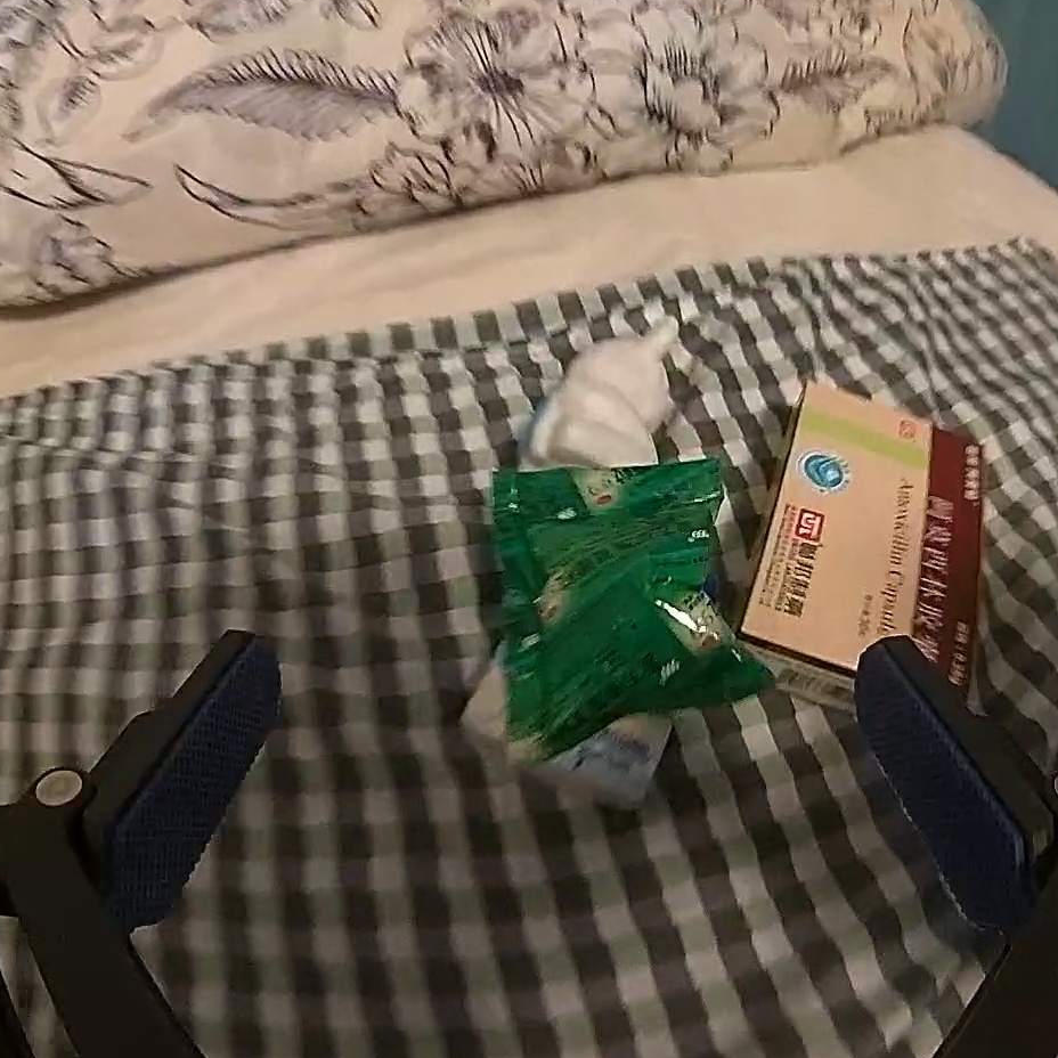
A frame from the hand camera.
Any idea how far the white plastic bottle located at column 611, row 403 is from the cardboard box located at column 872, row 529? 3.6 in
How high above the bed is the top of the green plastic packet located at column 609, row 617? 1.8 in
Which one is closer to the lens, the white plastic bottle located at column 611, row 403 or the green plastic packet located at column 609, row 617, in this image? the green plastic packet
